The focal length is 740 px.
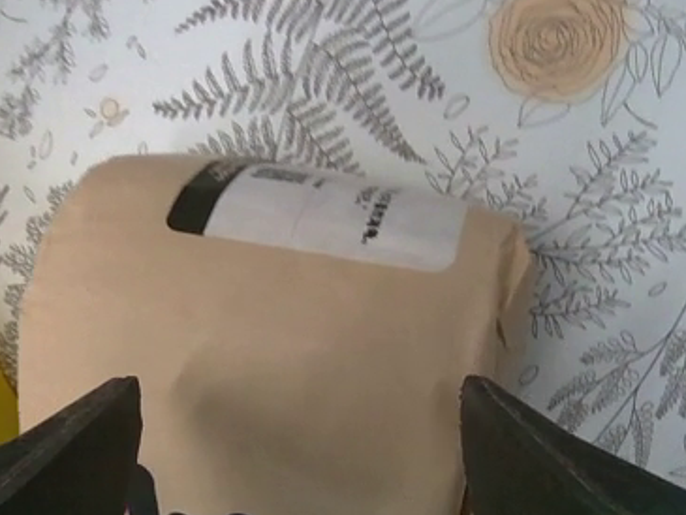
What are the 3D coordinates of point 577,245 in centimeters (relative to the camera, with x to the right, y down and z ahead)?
(7.3, -0.4, 23.5)

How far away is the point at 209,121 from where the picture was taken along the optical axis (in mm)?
267

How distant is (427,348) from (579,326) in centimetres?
10.1

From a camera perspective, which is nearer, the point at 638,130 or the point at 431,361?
the point at 431,361

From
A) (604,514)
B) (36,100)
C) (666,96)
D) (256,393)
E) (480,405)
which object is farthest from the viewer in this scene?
(36,100)

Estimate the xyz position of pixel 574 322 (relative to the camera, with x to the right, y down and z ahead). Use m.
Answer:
(0.073, 0.021, 0.237)

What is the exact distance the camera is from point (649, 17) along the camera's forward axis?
8.89 inches

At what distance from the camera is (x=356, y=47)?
9.89 inches

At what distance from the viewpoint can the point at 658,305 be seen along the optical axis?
0.23m

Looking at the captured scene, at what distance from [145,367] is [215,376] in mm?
17

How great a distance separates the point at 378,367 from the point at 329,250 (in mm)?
28

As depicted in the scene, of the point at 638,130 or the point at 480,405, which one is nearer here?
the point at 480,405

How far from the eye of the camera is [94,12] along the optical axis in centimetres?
27.7

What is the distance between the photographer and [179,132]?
27.0cm

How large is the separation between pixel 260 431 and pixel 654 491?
9.1 centimetres

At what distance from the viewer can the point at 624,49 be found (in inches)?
9.00

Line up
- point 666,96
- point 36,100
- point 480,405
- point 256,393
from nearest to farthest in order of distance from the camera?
point 480,405, point 256,393, point 666,96, point 36,100

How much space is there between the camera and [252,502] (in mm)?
164

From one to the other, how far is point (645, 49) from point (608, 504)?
18.0cm

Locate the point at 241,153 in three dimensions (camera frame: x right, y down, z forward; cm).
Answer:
(-3.6, -3.7, 26.4)

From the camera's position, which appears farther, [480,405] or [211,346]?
[211,346]

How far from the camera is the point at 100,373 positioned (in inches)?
6.66
